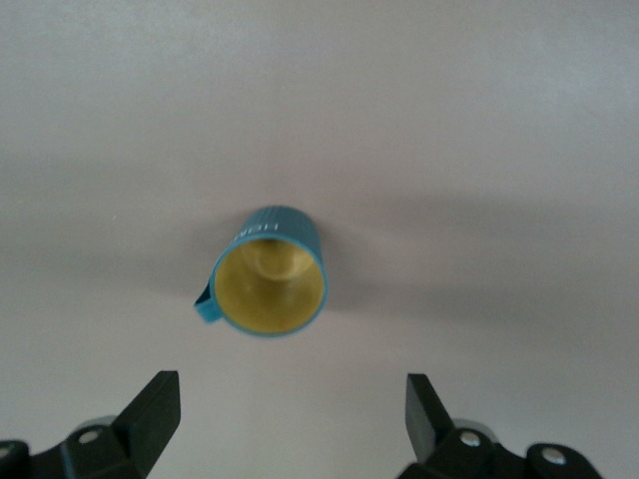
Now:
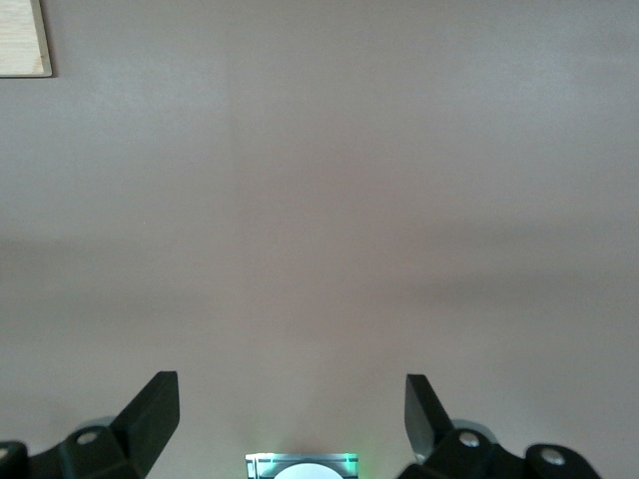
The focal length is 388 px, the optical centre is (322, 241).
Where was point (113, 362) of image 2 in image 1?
[45, 413]
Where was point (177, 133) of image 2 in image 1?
[180, 80]
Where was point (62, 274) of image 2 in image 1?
out of view
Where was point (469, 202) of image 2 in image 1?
[616, 253]
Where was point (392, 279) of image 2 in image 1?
[477, 347]
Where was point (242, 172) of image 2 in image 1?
[280, 160]
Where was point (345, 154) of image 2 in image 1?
[451, 155]
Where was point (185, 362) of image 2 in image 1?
hidden
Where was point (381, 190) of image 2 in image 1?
[493, 218]
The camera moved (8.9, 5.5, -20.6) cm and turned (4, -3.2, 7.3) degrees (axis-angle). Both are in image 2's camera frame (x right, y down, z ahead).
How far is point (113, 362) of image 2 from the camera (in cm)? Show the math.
Match in image 1: (45, 413)
Lens distortion: small
With the camera's turn undone = (45, 413) rotated by (-4, 3.2, -7.3) degrees = (93, 472)
Parallax in y = 472 - 362 = 110 px
Pixels from centre = 472 - 241 = 231 px
Depth = (focal length · move down - pixels from centre · move ahead) / parallax = (388 · 5.5 - 231 · (-20.6)) / 110 = (2134 - (-4758.6)) / 110 = 6892.6 / 110 = 62.7 cm
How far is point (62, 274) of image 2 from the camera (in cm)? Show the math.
Match in image 1: out of view, so can't triangulate
Estimated depth ≈ 59.0 cm
